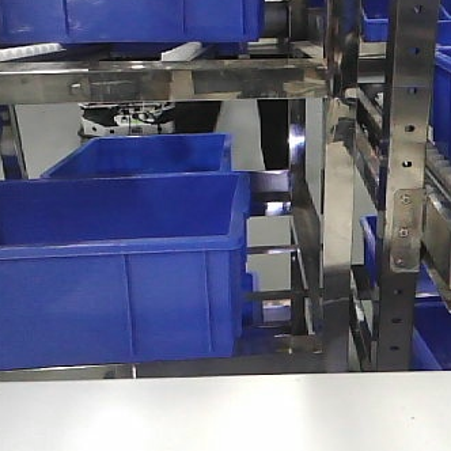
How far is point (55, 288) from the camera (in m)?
0.858
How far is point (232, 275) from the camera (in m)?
0.878
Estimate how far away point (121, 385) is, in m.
0.783
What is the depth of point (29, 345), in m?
0.876
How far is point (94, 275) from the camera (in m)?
0.853
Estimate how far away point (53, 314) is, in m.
0.865
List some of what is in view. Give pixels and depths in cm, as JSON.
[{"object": "large blue plastic bin", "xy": [78, 269], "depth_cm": 85.0}]
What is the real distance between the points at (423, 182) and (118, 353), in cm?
46.1
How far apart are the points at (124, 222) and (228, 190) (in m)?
0.190
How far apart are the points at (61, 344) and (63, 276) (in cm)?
9.6
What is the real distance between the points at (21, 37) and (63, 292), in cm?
49.4
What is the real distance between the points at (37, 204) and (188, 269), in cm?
44.6
